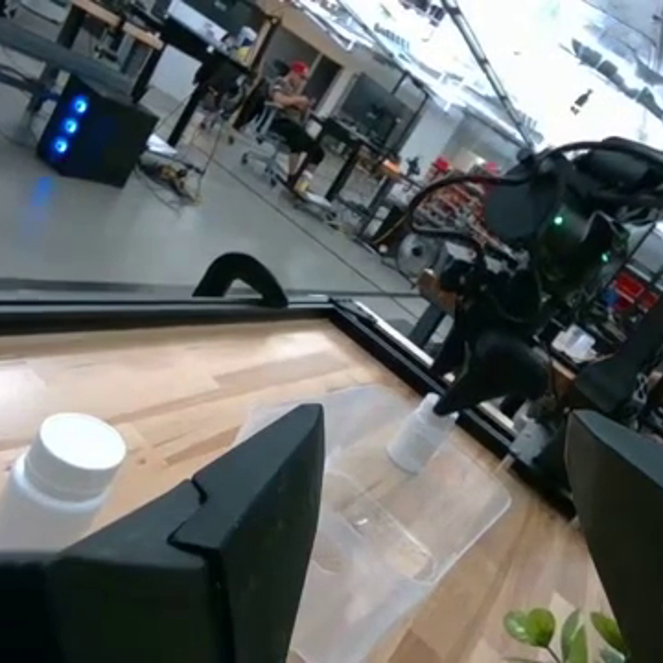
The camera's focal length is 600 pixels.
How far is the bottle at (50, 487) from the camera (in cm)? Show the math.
Physical size: about 3.8 cm
Edges: (10, 470), (98, 508)
Size in the image = sqrt((98 - 10)^2 + (508 - 470)^2) = 96 px
Distance = focal length * physical size / size in the image = 600 * 3.8 / 96 = 23.8 cm
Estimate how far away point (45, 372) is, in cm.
39.2
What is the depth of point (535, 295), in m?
0.500
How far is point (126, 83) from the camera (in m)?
3.342
